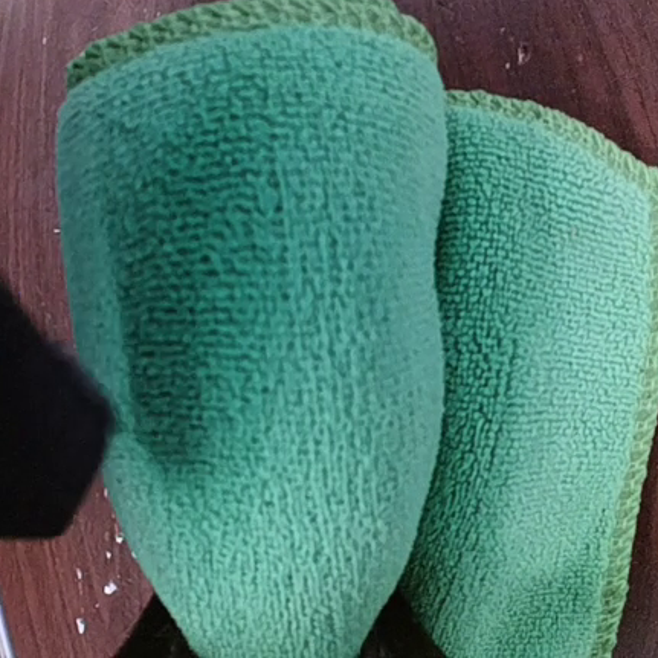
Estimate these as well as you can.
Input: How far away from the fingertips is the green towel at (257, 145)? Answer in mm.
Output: 79 millimetres.
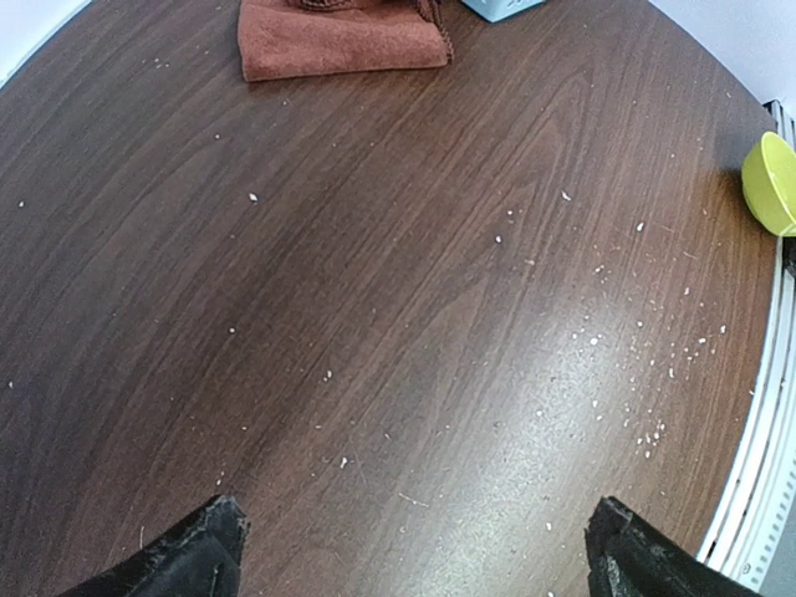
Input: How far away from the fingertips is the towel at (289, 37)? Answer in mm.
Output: 287 millimetres.
